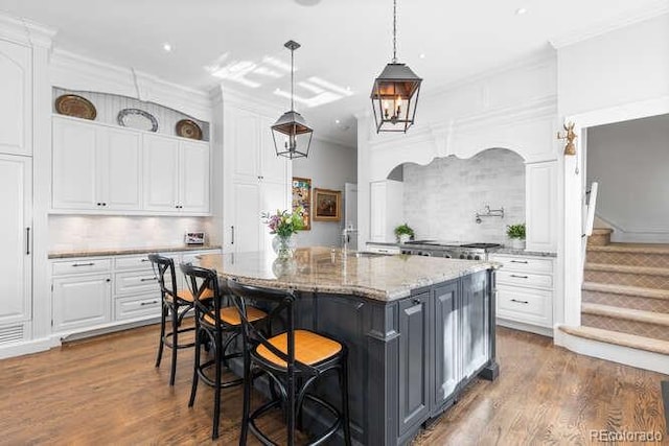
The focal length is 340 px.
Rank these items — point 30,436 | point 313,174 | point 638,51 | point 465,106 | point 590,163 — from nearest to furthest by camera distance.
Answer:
point 30,436 → point 638,51 → point 465,106 → point 590,163 → point 313,174

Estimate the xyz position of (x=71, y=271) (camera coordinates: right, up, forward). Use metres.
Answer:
(-2.83, -0.52, 3.71)

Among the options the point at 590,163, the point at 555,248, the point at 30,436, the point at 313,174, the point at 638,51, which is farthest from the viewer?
the point at 313,174

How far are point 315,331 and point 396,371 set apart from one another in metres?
0.53

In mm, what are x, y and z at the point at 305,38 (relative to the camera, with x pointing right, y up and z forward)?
(-292, 1876, 3496)

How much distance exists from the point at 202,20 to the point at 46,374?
3.41 metres

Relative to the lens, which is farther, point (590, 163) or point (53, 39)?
point (590, 163)

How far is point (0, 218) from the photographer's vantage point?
3.26 metres

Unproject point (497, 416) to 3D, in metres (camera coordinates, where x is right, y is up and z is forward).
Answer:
(1.06, -1.27, 2.26)

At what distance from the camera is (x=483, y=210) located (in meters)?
5.00

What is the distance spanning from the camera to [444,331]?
2197 millimetres

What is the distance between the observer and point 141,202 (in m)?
4.41

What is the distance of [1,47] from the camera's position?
10.8 feet

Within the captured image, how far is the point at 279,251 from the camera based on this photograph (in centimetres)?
301

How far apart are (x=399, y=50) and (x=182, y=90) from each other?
117 inches

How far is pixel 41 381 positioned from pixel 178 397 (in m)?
1.25

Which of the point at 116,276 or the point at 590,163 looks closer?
the point at 116,276

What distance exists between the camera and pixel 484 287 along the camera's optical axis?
2721mm

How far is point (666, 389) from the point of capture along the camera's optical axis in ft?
8.39

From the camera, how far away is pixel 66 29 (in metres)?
3.41

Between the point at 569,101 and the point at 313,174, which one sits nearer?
the point at 569,101

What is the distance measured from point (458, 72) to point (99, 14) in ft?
12.8

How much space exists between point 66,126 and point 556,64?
5520 mm
